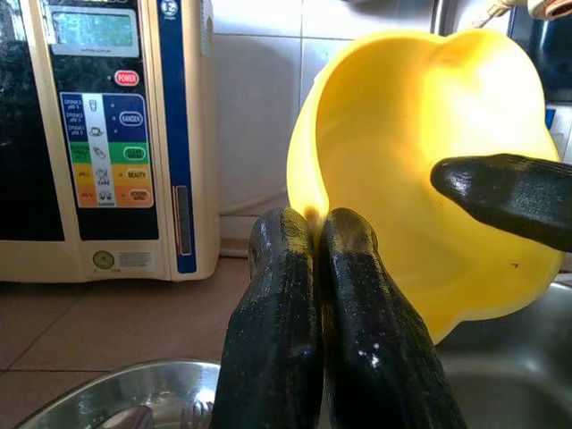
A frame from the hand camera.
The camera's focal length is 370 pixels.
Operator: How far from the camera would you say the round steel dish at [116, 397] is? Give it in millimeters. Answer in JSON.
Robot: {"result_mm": 221}
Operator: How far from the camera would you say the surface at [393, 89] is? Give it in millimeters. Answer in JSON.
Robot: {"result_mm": 179}
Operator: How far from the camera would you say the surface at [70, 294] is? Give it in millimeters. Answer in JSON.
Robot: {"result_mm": 362}
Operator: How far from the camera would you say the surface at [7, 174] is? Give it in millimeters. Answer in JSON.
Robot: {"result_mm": 312}
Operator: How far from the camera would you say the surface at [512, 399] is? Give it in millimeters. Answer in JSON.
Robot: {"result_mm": 455}
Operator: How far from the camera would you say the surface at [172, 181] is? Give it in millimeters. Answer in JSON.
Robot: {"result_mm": 328}
